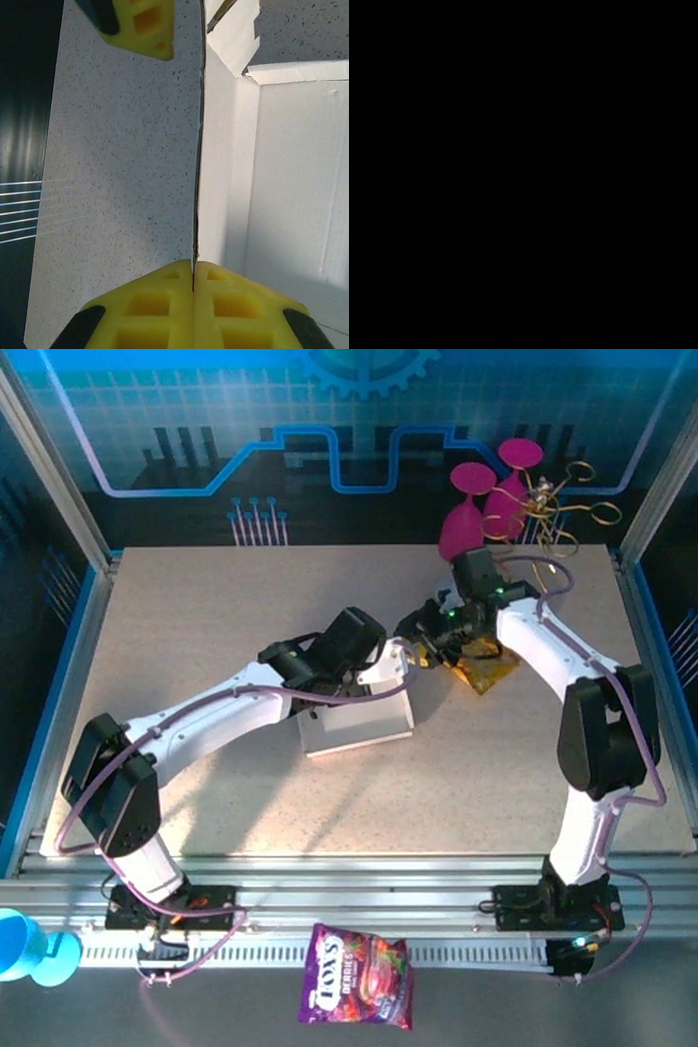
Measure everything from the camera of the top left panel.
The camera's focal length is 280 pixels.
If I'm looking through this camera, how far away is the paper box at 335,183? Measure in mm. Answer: 204 millimeters.
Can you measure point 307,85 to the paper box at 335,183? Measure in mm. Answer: 76 millimeters.
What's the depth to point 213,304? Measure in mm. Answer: 68 millimeters.
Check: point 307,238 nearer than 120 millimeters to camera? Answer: No.
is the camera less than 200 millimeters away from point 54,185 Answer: No.
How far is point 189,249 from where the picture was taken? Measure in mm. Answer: 310 millimeters.
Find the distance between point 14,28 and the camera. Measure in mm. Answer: 410 millimeters.
